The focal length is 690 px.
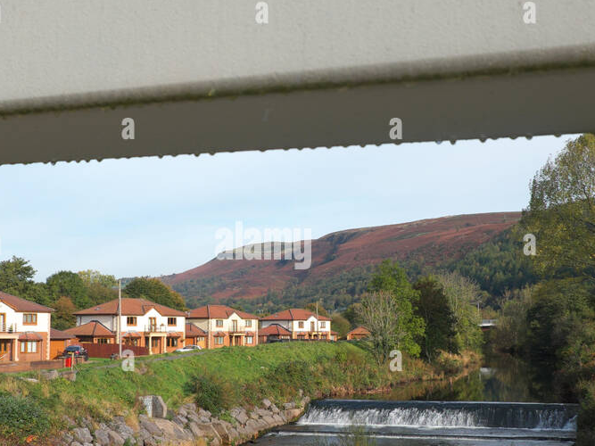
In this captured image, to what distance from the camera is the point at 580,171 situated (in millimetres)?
19557

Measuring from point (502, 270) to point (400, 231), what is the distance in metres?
34.8

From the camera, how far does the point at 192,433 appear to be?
17150 millimetres

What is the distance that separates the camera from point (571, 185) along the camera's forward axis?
19672mm

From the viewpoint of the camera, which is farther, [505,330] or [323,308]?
[323,308]

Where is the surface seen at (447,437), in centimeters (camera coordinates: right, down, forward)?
(349, 502, 1603)

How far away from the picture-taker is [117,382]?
17.7m

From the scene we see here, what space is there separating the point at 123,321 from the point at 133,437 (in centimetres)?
1892

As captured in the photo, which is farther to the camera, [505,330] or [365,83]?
[505,330]

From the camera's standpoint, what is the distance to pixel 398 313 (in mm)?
30221

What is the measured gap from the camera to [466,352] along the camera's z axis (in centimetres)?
3495

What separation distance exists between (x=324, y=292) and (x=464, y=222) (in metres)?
26.0

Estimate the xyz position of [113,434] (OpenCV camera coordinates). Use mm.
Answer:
(-4136, 4760, 15083)

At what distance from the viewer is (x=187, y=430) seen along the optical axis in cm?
1721

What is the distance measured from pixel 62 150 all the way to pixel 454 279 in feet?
126

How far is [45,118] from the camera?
1.60 meters

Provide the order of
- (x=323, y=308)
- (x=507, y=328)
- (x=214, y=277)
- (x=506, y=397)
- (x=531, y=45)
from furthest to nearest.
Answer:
1. (x=214, y=277)
2. (x=323, y=308)
3. (x=507, y=328)
4. (x=506, y=397)
5. (x=531, y=45)

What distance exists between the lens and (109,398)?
16.6m

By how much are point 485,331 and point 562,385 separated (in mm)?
15789

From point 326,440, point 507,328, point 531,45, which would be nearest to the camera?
point 531,45

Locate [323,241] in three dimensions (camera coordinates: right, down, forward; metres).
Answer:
(2.82, 2.14, 78.00)

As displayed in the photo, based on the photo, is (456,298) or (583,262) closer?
(583,262)

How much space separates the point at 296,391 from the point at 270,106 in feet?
75.9
